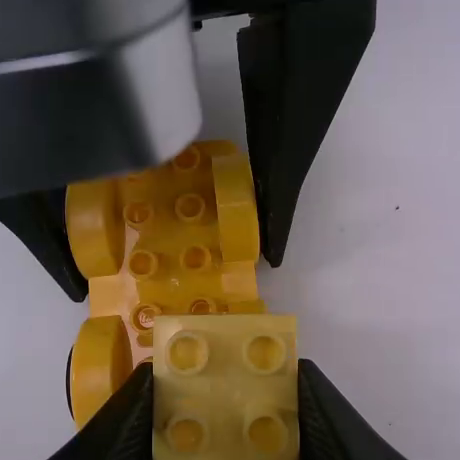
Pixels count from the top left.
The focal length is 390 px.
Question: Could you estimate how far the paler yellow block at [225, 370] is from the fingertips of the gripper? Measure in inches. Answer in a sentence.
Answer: The gap between the jaw tips and the paler yellow block at [225, 370] is about 0.3 in.

